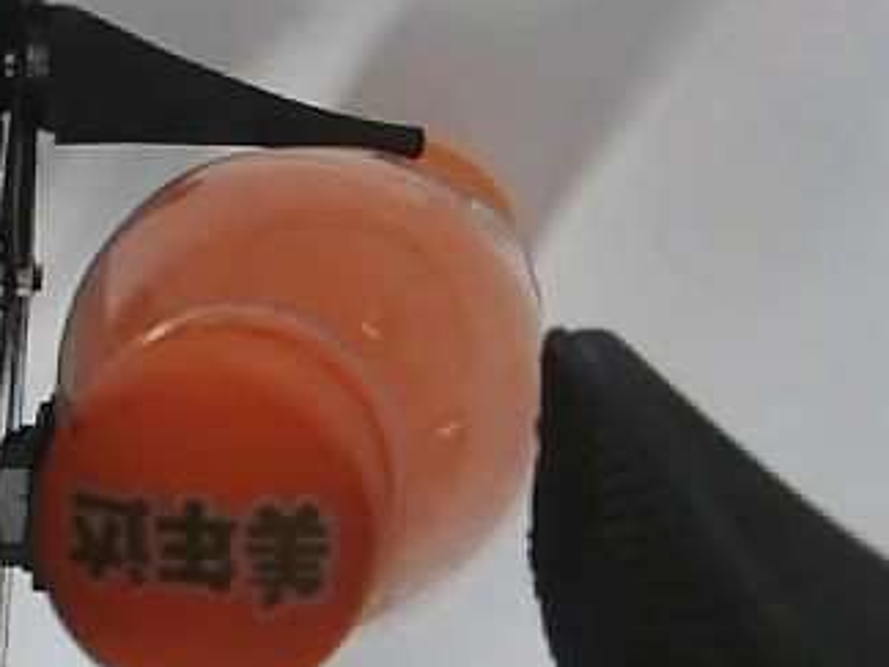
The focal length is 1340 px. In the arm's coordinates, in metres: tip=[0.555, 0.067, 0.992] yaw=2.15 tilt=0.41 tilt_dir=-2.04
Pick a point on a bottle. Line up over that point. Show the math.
Bottle: at (294, 435)
Spot straight below the gripper: (268, 440)
Offset right in the image ≈ 0.004 m
Offset up in the image ≈ 0.004 m
Image right, in the arm's axes = (cos(yaw), sin(yaw)) = (cos(2.15), sin(2.15)) = (-0.547, 0.837)
Image up, in the arm's axes = (-sin(yaw), cos(yaw)) = (-0.837, -0.547)
Move = offset right · image right + offset up · image up = 0.004 · (-0.547, 0.837) + 0.004 · (-0.837, -0.547) = (-0.006, 0.001) m
Goal = tip + move = (0.555, 0.067) + (-0.006, 0.001) = (0.549, 0.068) m
Length of the move = √((-0.006)² + 0.001²) = 0.006 m
Lined up before the move (within 0.02 m)? 0.006 < 0.02, so yes
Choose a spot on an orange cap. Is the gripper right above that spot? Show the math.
Orange cap: at (215, 489)
Spot straight below the gripper: (268, 440)
Offset right in the image ≈ -0.002 m
Offset up in the image ≈ -0.001 m
Image right, in the arm's axes = (cos(yaw), sin(yaw)) = (cos(2.15), sin(2.15)) = (-0.547, 0.837)
Image up, in the arm's axes = (-sin(yaw), cos(yaw)) = (-0.837, -0.547)
Move = offset right · image right + offset up · image up = -0.002 · (-0.547, 0.837) + (-0.001) · (-0.837, -0.547) = (0.002, -0.001) m
Goal = tip + move = (0.555, 0.067) + (0.002, -0.001) = (0.557, 0.066) m
Length of the move = √(0.002² + (-0.001)²) = 0.002 m
Lined up (within 0.02 m)? 0.002 < 0.02, so yes
